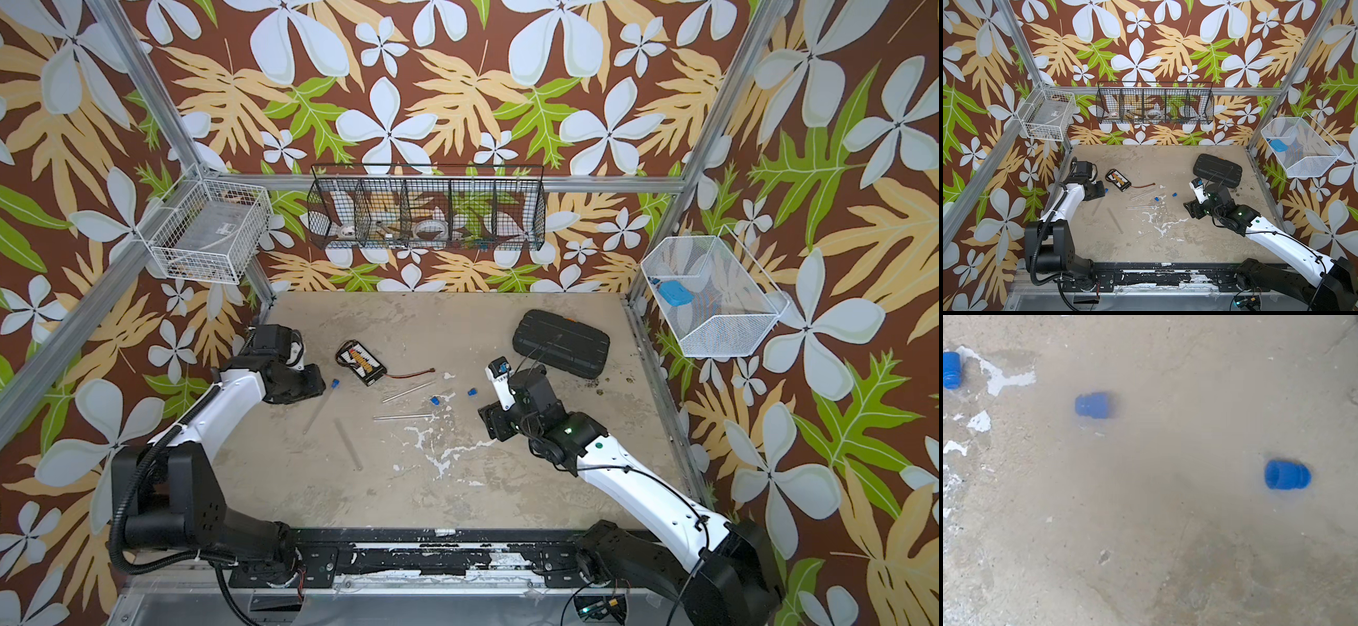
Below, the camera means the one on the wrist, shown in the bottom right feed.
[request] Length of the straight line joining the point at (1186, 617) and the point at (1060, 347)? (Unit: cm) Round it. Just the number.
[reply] 17
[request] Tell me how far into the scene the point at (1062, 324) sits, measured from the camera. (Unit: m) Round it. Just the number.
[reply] 0.29
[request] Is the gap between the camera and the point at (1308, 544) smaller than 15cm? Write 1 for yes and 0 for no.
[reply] 0
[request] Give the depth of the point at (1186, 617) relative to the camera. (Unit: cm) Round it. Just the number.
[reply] 26
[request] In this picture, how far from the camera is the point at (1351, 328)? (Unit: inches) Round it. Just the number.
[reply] 13
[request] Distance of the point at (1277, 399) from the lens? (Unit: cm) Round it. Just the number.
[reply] 30
